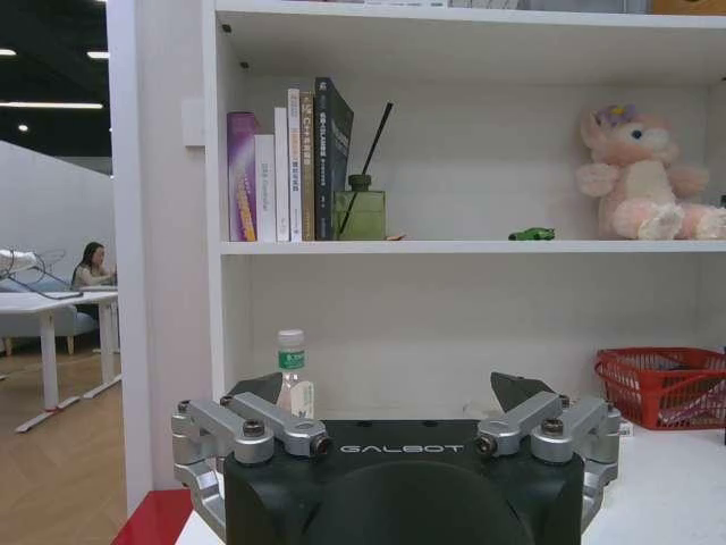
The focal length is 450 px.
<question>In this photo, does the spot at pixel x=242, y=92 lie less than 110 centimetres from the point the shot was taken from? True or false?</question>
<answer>true</answer>
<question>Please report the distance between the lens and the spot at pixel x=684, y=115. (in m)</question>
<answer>0.940 metres</answer>
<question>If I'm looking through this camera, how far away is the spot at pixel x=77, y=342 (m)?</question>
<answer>4.707 metres</answer>
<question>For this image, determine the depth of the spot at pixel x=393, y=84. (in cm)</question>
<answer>89.4 centimetres</answer>
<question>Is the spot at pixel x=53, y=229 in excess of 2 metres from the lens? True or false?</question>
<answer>true</answer>
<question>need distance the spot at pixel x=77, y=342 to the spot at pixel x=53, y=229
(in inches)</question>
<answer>47.0 inches</answer>
